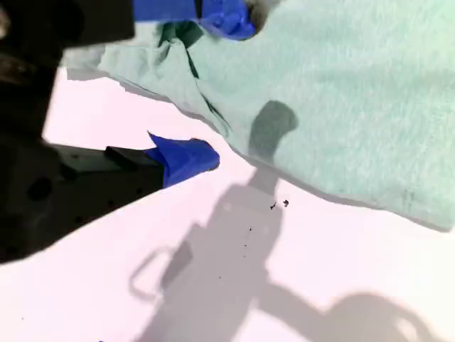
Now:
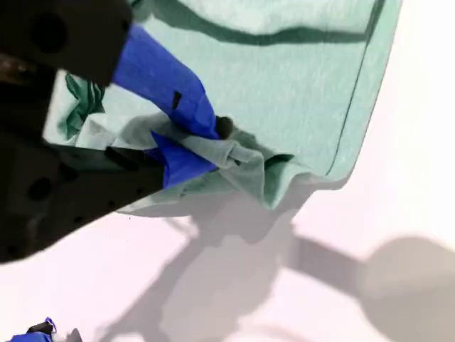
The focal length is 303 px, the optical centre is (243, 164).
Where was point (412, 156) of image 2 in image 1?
out of view
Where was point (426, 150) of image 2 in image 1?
out of view
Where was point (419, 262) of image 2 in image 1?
out of view
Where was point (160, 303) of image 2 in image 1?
out of view
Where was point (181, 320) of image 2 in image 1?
out of view
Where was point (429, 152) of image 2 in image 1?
out of view
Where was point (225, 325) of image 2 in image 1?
out of view
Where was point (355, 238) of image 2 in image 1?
out of view
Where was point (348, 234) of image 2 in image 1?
out of view
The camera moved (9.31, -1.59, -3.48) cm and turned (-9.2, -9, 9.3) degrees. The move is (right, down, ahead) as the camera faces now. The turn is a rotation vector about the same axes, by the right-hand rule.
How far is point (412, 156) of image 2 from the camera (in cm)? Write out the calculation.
Same point in image 1: out of view, so can't triangulate
Depth ≈ 9.6 cm
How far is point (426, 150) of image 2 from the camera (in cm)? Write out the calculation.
Same point in image 1: out of view, so can't triangulate
Depth ≈ 9.3 cm
